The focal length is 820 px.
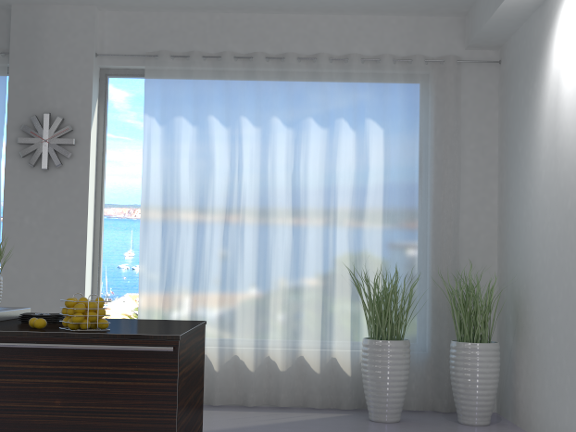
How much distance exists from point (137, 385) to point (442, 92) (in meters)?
4.53

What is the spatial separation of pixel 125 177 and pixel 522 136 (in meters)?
3.46

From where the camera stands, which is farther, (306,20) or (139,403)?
(306,20)

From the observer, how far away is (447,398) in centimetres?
706

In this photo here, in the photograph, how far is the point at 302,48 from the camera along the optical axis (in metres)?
7.41

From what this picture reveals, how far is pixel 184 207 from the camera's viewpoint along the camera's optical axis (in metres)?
7.24

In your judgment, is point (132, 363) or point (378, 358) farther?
point (378, 358)

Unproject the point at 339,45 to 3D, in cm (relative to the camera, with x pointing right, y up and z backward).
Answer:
(46, 153, -742)

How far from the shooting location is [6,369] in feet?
12.2

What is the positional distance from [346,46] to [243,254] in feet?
6.83

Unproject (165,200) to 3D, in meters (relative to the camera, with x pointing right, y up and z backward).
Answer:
(-1.08, 0.13, -7.21)

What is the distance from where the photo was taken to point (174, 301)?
719 centimetres

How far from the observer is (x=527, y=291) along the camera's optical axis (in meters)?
6.36

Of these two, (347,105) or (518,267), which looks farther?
(347,105)

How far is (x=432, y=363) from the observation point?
717 cm

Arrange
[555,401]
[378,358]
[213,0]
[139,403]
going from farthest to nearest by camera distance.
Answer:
1. [213,0]
2. [378,358]
3. [555,401]
4. [139,403]

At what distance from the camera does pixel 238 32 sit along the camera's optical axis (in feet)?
24.3

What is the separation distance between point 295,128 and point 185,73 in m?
1.10

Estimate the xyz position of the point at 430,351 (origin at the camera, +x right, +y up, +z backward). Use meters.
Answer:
(1.24, -1.19, -7.19)

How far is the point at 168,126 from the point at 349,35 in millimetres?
1822

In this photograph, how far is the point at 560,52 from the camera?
574 cm

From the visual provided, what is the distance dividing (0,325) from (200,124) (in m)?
3.51

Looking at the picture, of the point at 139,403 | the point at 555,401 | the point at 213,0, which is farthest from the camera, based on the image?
the point at 213,0
